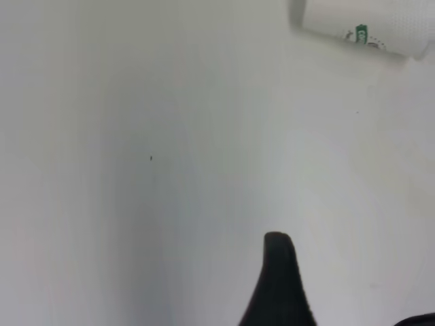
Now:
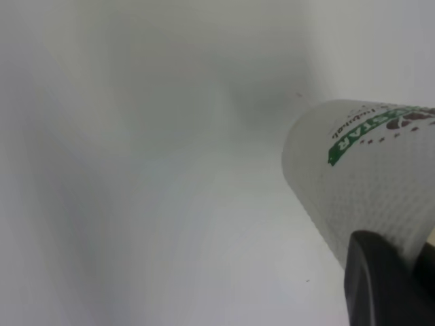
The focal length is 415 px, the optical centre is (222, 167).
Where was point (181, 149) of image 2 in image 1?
[280, 17]
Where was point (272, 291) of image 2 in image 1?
[332, 127]
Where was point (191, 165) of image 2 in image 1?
[285, 28]
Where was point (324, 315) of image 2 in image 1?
[371, 153]
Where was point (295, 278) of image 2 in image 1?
[350, 120]
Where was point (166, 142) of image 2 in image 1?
[271, 11]
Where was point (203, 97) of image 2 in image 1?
out of view
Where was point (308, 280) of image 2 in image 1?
[360, 124]
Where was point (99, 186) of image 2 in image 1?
[224, 33]
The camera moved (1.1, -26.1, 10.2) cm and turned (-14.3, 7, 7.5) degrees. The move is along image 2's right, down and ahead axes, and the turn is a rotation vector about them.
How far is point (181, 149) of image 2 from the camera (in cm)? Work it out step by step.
Same point in image 1: (280, 17)
Lens distortion: small
Corrected for the turn = (280, 17) rotated by (14.3, -7, -7.5) degrees = (203, -117)
Parallax in y = -117 - 149 = -266 px
Pixels from centre = -117 - 167 = -284 px
Depth = (focal length * move down - pixels from centre * move ahead) / parallax = (415 * (-26.1) - (-284) * 10.2) / (-266) = (-10831.5 - (-2896.8)) / (-266) = -7934.7 / (-266) = 29.8 cm
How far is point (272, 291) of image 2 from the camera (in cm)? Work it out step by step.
Same point in image 1: (332, 127)
Lens distortion: small
Corrected for the turn = (332, 127) rotated by (14.3, -7, -7.5) degrees = (271, 9)
Parallax in y = 9 - 291 = -282 px
Pixels from centre = 9 - 167 = -158 px
Depth = (focal length * move down - pixels from centre * move ahead) / parallax = (415 * (-26.1) - (-158) * 10.2) / (-282) = (-10831.5 - (-1611.6)) / (-282) = -9219.9 / (-282) = 32.7 cm
